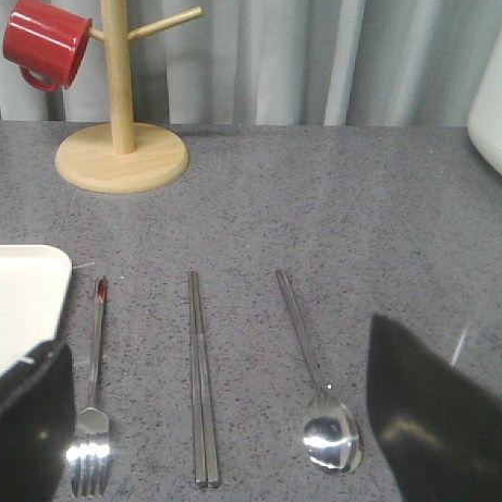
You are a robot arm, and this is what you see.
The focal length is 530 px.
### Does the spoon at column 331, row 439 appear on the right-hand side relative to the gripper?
yes

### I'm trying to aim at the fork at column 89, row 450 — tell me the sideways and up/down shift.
left: 79 mm; down: 170 mm

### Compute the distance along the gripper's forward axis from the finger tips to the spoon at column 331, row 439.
175 mm

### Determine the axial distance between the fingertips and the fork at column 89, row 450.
161 mm

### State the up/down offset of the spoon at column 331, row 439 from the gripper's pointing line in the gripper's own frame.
down: 173 mm

